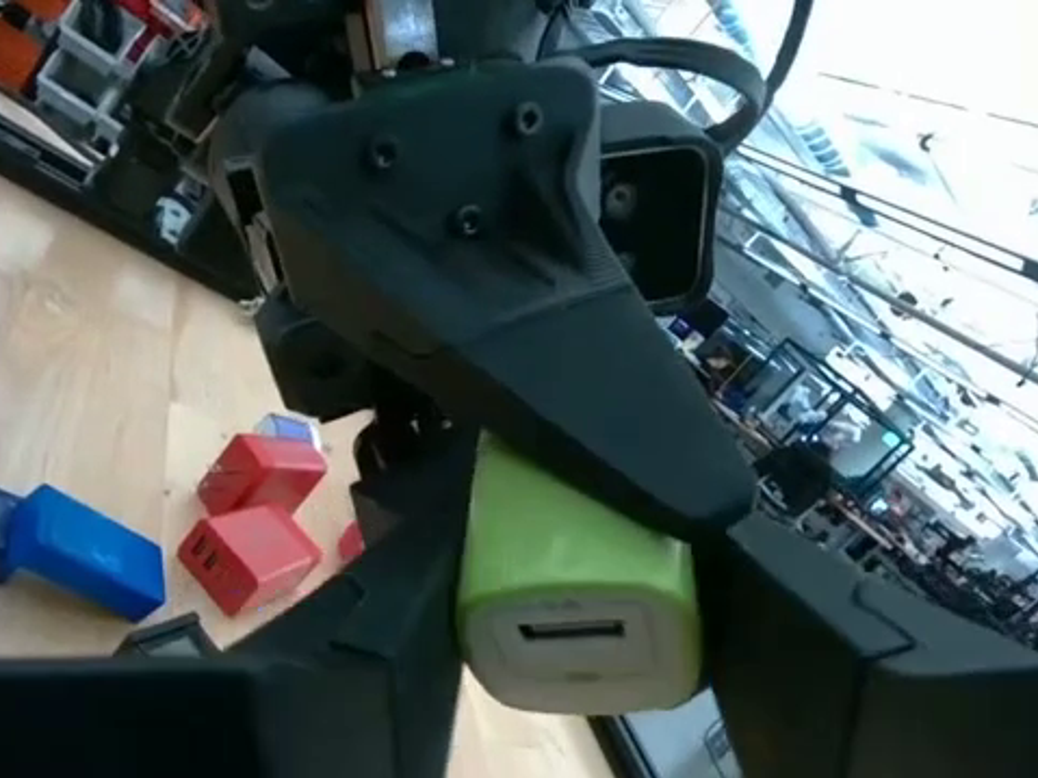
After exchanging the positions of the red block at x=248, y=553 and the small green USB charger block at x=579, y=629, would the camera see the small green USB charger block at x=579, y=629 as the more distant of the two? yes
Is it a mistake to try to cover the small green USB charger block at x=579, y=629 with a cloth cut exactly to the outline of the red block at x=248, y=553? no
After a horizontal mirror of the image, is the small green USB charger block at x=579, y=629 found to the right or left of the red block at x=248, y=553? left
In which direction, leftward or rightward from the camera, would a sideways sweep of the small green USB charger block at x=579, y=629 bring it into contact with the red block at x=248, y=553? leftward
